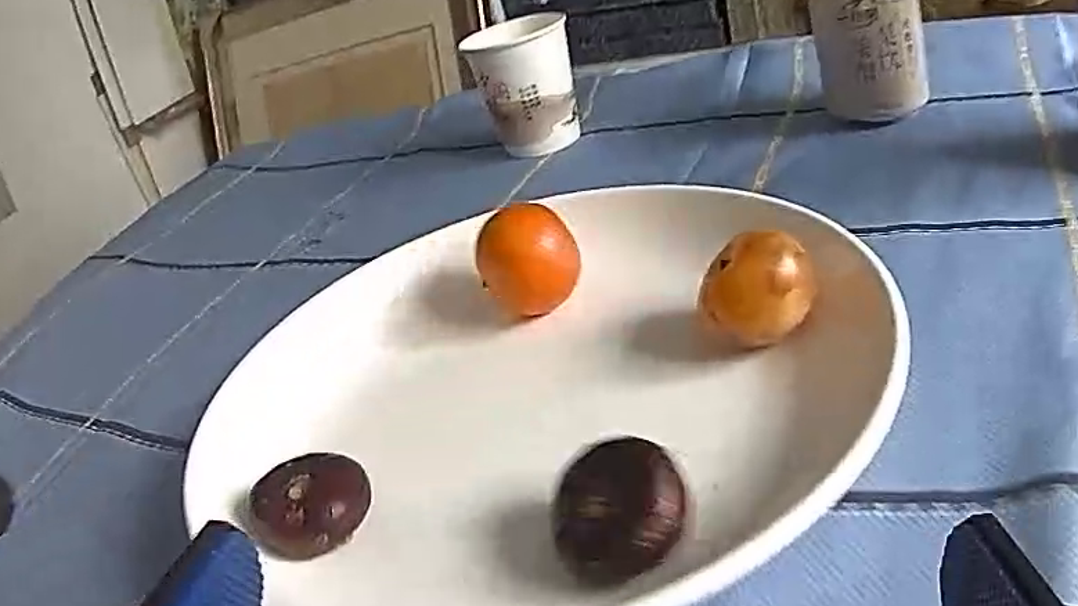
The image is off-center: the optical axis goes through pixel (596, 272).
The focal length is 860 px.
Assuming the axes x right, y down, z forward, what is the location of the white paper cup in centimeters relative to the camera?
-5.5, -14.6, 52.8

